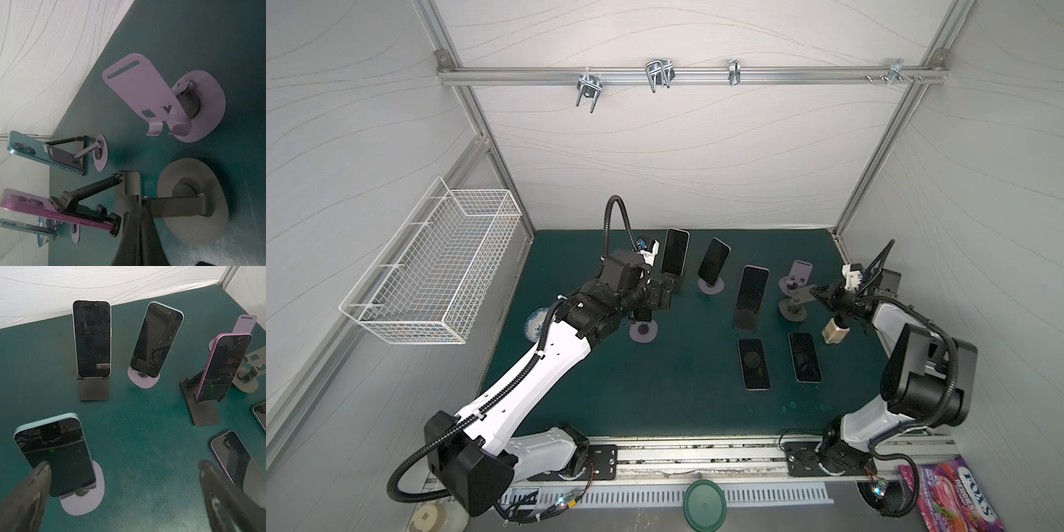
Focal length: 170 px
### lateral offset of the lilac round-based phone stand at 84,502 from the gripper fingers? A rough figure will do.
Approximately 7cm left.

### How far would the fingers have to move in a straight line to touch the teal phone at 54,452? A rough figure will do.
Approximately 15cm.

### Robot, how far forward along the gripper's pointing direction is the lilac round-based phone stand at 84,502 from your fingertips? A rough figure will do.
The lilac round-based phone stand at 84,502: 12cm.

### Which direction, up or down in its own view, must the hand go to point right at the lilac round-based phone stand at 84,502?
Shift down.

